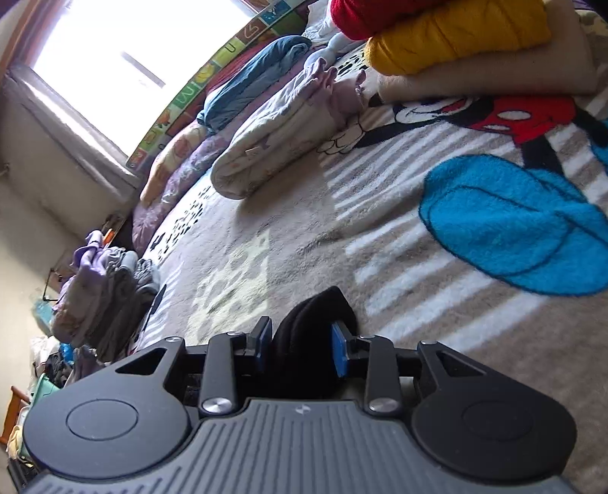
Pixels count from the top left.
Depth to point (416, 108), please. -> 0.23 meters
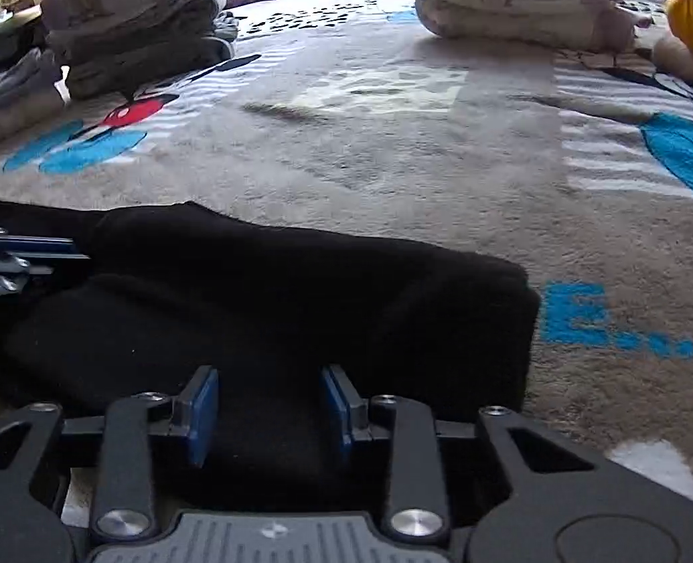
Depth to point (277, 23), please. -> 0.83 meters
